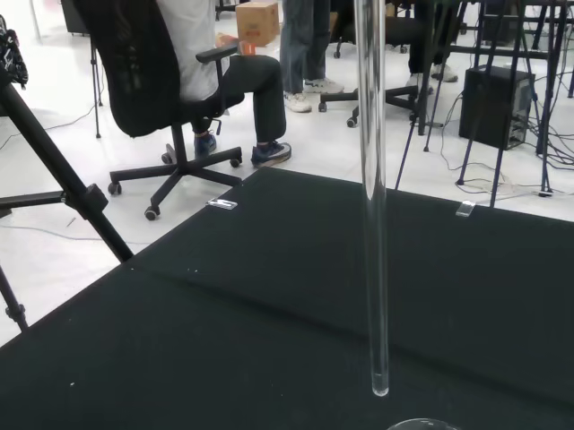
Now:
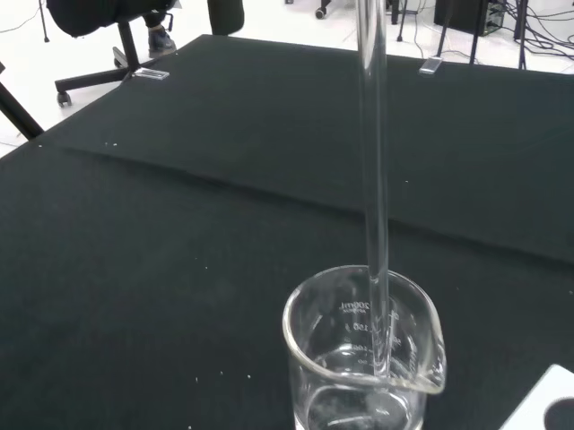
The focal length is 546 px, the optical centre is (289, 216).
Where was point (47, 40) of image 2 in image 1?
[98, 136]
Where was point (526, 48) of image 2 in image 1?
[548, 164]
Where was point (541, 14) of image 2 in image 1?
[562, 133]
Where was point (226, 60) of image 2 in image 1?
[285, 194]
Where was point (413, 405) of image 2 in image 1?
out of view
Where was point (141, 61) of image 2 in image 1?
[188, 159]
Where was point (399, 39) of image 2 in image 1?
[426, 150]
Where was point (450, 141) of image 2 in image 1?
[485, 286]
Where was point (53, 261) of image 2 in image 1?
[152, 380]
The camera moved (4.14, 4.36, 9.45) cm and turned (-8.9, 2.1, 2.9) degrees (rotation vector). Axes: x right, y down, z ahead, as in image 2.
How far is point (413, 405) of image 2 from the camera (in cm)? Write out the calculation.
Same point in image 1: out of view, so can't triangulate
Estimated depth ≈ 25.2 cm
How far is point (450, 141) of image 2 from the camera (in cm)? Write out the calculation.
Same point in image 1: (485, 286)
Lens distortion: small
With the camera's turn undone = (485, 286) rotated by (8.9, -2.1, -2.9) degrees = (463, 191)
Shift in y = 191 - 141 = 50 px
Pixels from centre = 191 - 216 = -25 px
Depth = (focal length × move down - pixels from centre × move ahead) / shift = (546 × 4.36 - (-25) × 9.45) / 50 = (2380.56 - (-236.25)) / 50 = 2616.81 / 50 = 52.3 cm
